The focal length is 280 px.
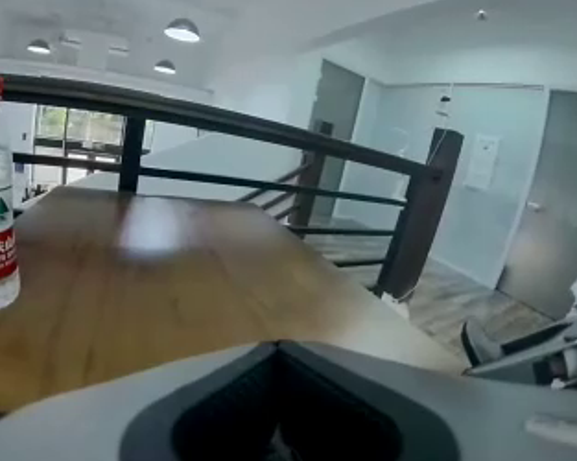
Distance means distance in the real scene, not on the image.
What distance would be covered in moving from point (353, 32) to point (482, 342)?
9.333 ft

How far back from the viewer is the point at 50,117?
5.302m

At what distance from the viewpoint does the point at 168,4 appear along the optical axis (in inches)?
155.39

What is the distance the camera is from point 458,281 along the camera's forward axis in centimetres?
297.3

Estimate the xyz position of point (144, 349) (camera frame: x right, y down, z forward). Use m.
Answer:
(-0.135, 0.116, 0.237)

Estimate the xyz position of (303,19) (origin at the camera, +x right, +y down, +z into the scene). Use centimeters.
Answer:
(20.5, -244.9, 274.1)

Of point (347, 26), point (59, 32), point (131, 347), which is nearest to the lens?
point (131, 347)

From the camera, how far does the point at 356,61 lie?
374.5 cm

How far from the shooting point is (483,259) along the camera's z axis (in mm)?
3020

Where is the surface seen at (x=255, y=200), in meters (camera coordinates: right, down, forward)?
(-0.313, -0.288, 2.612)

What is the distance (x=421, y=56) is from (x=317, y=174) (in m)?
2.614

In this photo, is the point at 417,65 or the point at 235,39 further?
the point at 235,39

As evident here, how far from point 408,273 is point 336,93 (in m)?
3.142

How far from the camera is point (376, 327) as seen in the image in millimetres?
373

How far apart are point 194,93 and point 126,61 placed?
1.810m

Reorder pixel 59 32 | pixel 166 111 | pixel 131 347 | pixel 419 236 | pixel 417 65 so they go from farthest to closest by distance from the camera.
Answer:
pixel 59 32 → pixel 417 65 → pixel 419 236 → pixel 166 111 → pixel 131 347

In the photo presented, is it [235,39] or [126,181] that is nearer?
[126,181]

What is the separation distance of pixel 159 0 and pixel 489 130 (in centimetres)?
570.6

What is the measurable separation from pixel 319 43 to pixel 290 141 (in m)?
2.419

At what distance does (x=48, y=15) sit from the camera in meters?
3.565

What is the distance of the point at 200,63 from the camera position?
5674 mm

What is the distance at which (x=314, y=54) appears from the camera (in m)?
3.389

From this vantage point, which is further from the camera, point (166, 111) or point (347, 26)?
point (347, 26)
